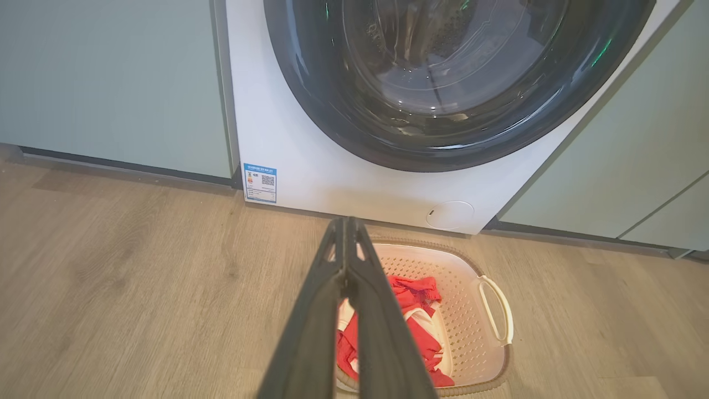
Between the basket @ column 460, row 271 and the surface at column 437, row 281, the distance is 2.5 inches.
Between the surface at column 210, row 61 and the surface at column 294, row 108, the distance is 5.6 inches.
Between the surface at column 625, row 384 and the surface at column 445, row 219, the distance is 20.4 inches.
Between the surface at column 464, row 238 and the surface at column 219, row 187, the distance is 26.0 inches.
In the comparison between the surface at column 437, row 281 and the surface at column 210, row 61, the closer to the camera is the surface at column 210, row 61.
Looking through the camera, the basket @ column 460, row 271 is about 19.9 inches away.
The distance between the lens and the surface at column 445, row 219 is 26.3 inches.
